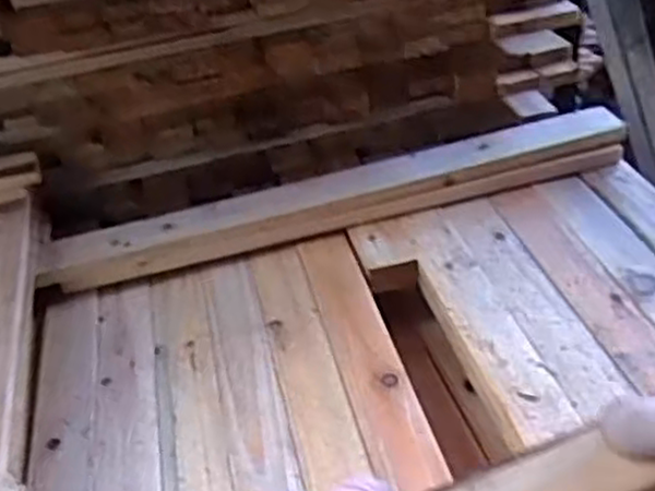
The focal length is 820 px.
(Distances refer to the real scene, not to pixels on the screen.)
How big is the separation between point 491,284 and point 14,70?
17.05 inches

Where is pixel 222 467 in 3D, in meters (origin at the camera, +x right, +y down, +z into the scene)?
(-0.065, 0.137, 0.506)

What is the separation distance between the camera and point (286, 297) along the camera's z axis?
633 mm

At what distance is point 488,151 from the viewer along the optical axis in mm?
713

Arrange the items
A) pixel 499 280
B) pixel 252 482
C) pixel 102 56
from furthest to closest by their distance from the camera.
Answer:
pixel 102 56, pixel 499 280, pixel 252 482

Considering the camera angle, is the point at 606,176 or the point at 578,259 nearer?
the point at 578,259

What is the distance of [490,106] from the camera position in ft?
2.686

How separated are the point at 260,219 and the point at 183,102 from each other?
14.7 cm

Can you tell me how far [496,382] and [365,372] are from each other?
0.286 feet

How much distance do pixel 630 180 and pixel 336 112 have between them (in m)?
0.264

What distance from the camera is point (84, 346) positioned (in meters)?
0.605

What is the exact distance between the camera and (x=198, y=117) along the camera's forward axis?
75.2 cm

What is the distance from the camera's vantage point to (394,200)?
0.699 m

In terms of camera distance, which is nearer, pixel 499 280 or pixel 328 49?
pixel 499 280

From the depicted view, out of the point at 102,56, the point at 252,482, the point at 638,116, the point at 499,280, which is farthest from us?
the point at 638,116

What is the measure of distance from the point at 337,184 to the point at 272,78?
12.7 centimetres

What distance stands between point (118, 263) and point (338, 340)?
0.193m

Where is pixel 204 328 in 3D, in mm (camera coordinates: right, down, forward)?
(-92, 63, 615)

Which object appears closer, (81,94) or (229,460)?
(229,460)

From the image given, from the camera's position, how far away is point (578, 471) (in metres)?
0.377

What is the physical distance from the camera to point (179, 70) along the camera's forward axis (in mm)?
720

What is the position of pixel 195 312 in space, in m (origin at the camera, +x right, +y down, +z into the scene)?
(-0.101, 0.052, 0.630)

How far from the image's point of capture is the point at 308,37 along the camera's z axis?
29.02 inches
